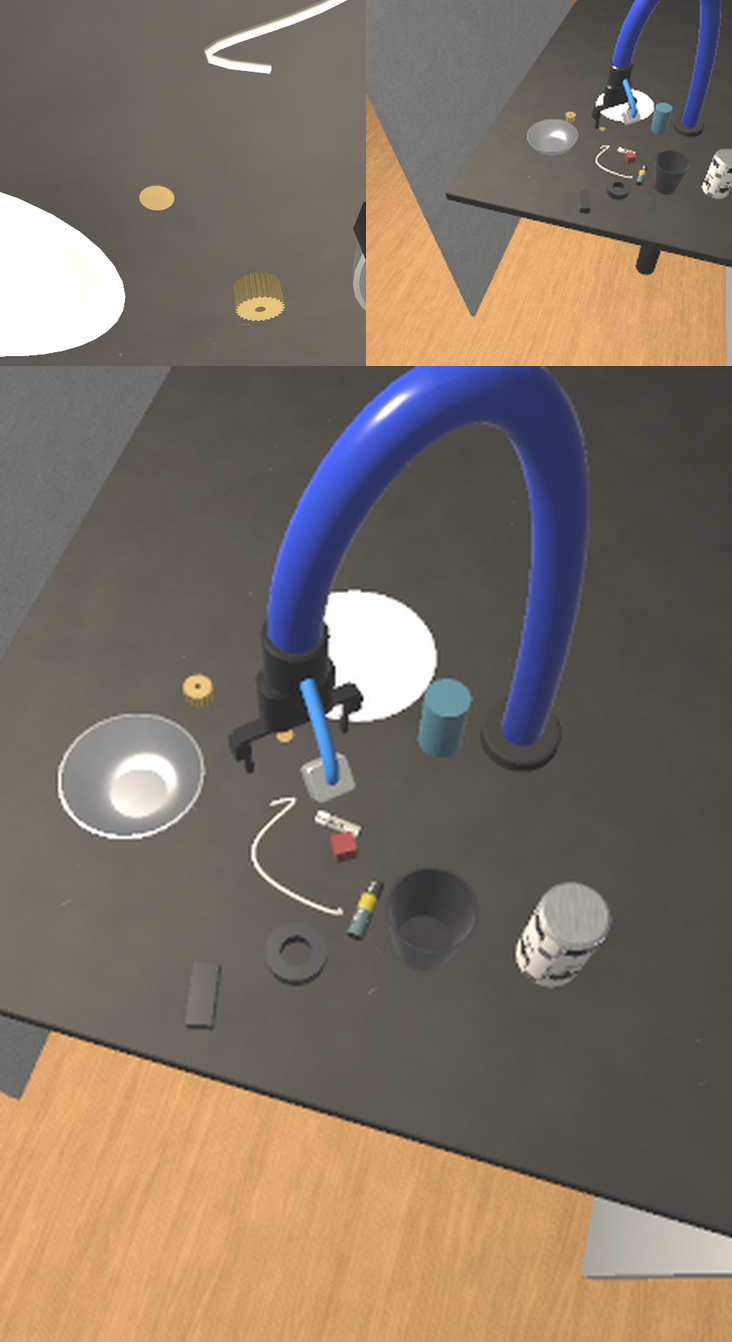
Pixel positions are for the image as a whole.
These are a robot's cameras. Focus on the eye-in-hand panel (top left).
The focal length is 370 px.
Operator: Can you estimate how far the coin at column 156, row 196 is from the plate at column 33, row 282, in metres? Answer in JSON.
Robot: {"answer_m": 0.12}
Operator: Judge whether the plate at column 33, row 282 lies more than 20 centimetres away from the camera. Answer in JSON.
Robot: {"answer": true}
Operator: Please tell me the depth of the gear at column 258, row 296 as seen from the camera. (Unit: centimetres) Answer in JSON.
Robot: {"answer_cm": 24}
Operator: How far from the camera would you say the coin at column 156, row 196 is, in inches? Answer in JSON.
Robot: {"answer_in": 8}
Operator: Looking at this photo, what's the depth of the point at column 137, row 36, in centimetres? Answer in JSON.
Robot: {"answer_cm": 15}
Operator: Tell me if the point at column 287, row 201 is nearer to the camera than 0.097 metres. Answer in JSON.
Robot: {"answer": false}
